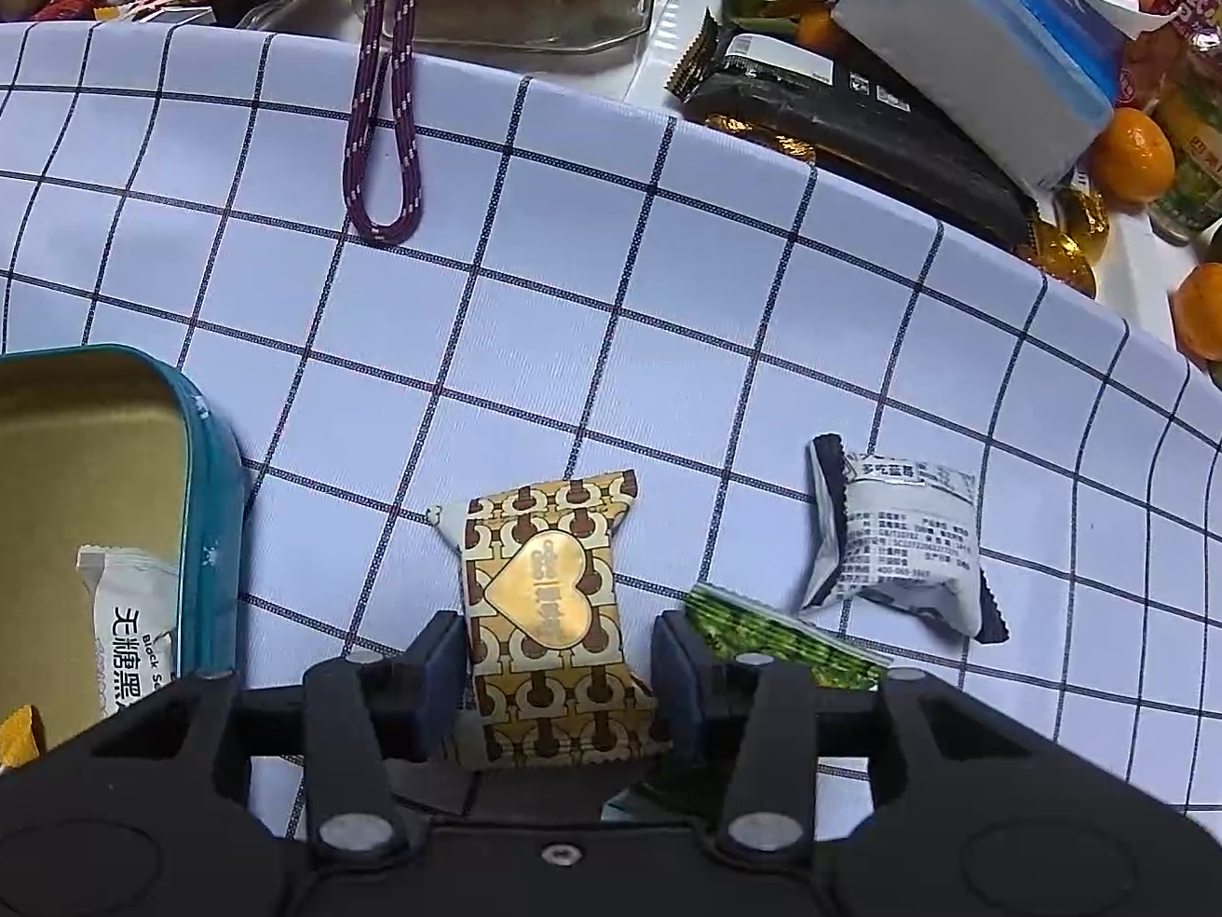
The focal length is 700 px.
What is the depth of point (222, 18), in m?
0.21
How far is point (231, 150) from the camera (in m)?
0.18
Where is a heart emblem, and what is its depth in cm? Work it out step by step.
Pixel: (534, 591)
Endpoints: (515, 555), (591, 623)
Size in pixels = √((591 − 515)² + (623 − 555)²) = 102 px
Physical size ≈ 2.3 cm
Depth = focal length × physical size / size in pixels = 700 × 2.3 / 102 = 15.8 cm
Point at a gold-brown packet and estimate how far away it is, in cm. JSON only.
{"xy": [554, 692], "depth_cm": 14.6}
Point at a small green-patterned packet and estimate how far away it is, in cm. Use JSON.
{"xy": [735, 624], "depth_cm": 15.6}
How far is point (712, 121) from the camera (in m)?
0.21
